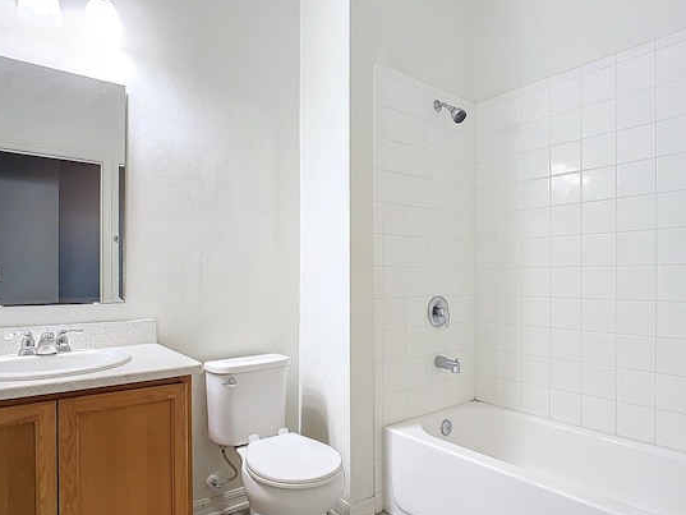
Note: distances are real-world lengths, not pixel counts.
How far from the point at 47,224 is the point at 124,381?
29.9 inches

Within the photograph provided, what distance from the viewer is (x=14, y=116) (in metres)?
1.75

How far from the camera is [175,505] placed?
5.10 ft

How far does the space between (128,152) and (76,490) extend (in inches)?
50.3

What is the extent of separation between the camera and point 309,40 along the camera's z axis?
2.43m

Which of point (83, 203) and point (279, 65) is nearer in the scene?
point (83, 203)

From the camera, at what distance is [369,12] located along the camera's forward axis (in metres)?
2.25

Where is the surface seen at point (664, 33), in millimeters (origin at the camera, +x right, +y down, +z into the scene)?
(1333, -924, 1993)

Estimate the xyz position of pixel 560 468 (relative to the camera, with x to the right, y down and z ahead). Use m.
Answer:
(1.01, 0.98, 2.18)

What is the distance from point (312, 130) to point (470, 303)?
1284 millimetres

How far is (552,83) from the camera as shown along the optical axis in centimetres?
237

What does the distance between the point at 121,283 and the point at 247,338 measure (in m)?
0.63

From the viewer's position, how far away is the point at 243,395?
2015 millimetres

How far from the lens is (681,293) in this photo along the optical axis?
75.1 inches

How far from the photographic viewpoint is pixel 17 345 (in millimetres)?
1702

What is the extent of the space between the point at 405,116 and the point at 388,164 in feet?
0.92

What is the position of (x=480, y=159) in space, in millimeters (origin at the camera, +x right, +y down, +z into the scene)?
(780, -554, 2696)

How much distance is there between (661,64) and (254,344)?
2.16 m

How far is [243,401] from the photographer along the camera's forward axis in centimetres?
201

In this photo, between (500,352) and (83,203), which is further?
(500,352)

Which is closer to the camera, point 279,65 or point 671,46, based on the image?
point 671,46
